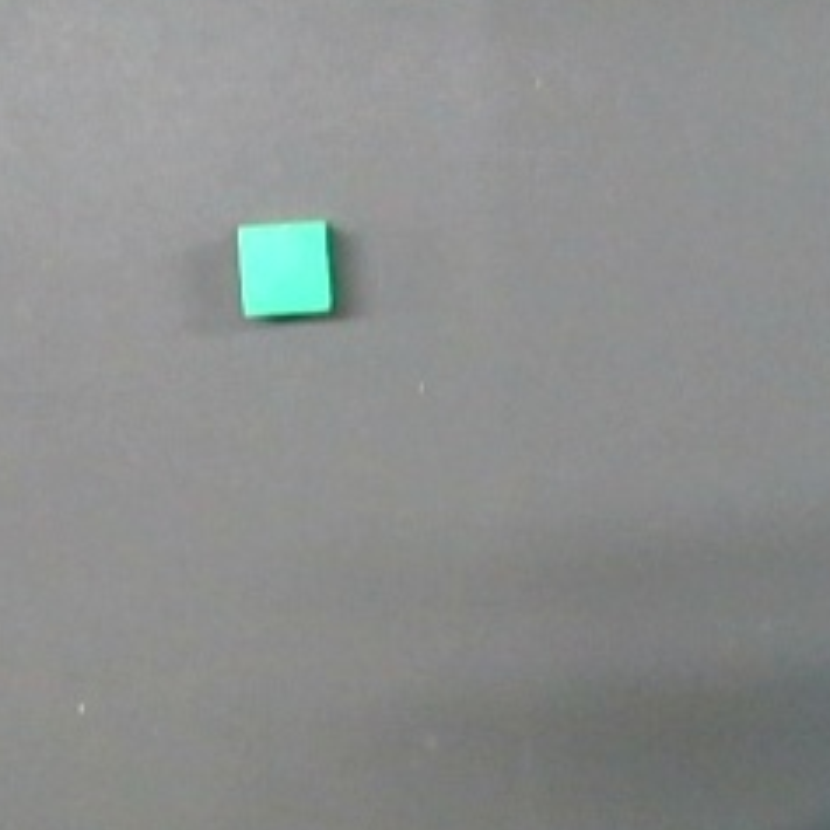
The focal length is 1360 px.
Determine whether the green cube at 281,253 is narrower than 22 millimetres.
no
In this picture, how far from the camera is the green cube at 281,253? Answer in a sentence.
The camera sees the green cube at 281,253 at a depth of 22.3 inches.
